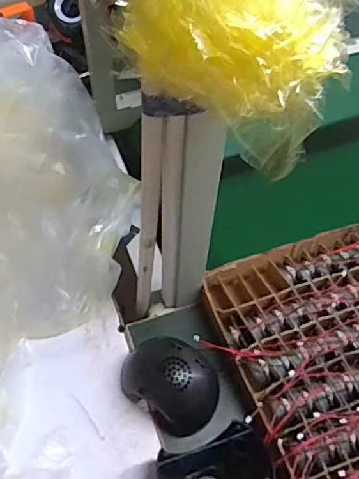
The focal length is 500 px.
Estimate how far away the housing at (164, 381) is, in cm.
65.5
